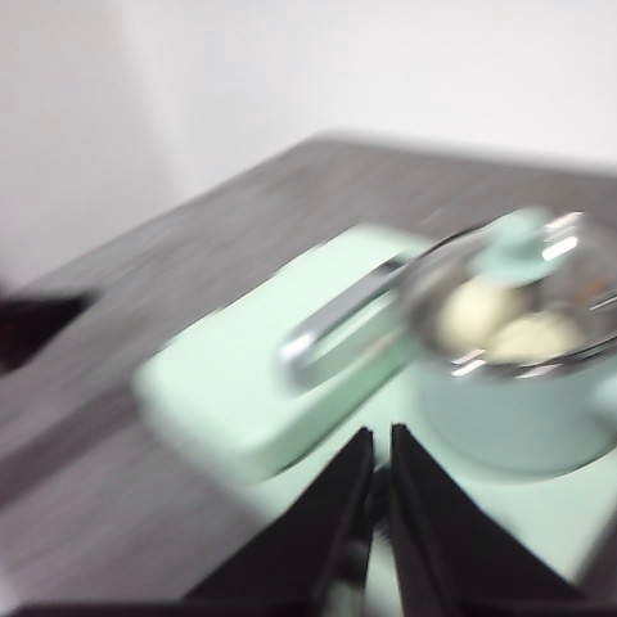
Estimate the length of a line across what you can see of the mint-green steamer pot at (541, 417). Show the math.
Actual span: about 17.2 cm
Opposite edges: (500, 468), (600, 228)
Span in the image = sqrt((600 - 500)^2 + (468 - 228)^2) = 260 px
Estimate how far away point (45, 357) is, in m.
0.658
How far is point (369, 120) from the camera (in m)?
1.030
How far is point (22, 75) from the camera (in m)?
1.275
